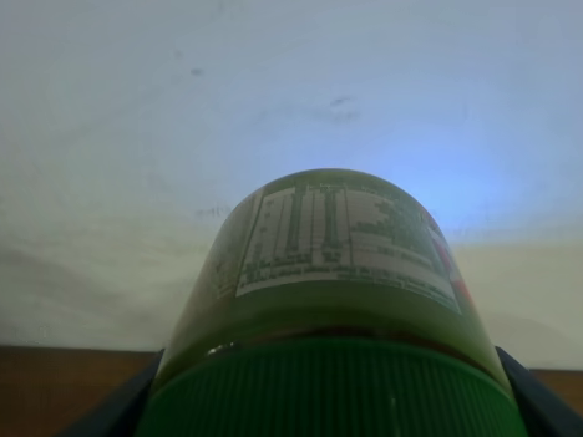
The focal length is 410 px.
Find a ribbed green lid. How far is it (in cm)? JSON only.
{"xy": [330, 392], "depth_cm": 5.4}
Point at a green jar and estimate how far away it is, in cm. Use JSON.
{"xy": [330, 274], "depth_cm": 7.1}
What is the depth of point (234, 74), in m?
0.191
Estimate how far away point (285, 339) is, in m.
0.061
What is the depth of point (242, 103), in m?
0.200
